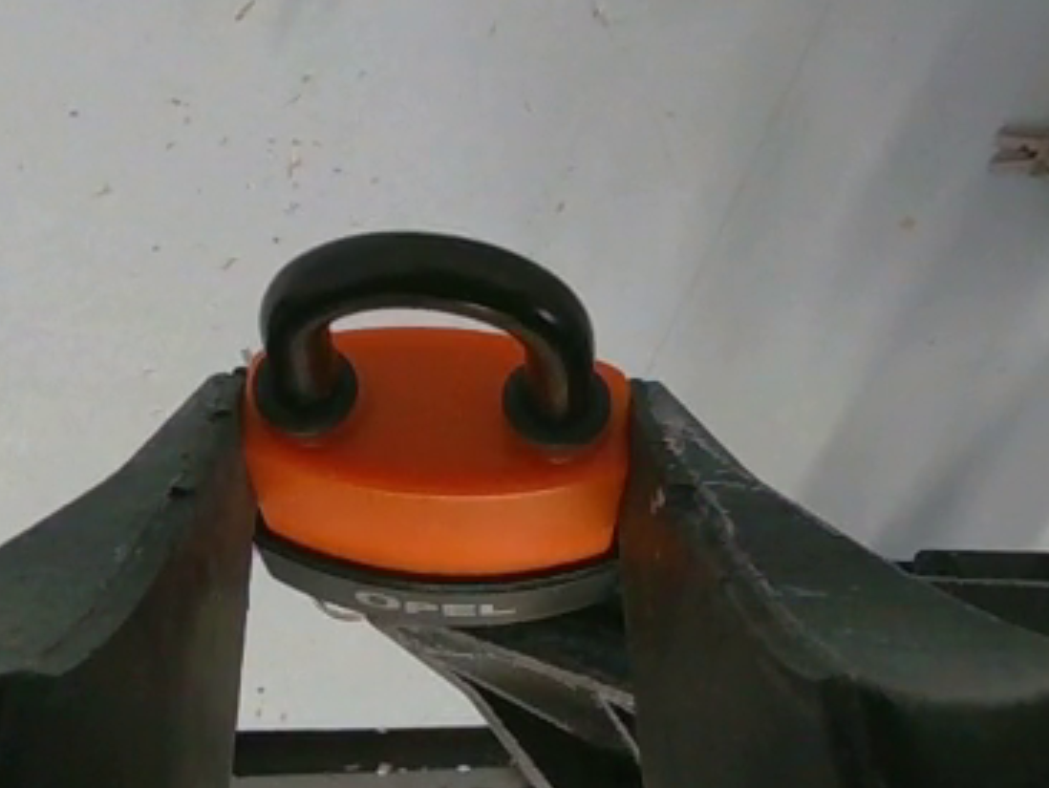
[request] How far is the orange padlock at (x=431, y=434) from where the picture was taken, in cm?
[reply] 12.8
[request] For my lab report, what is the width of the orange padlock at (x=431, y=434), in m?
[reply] 0.040
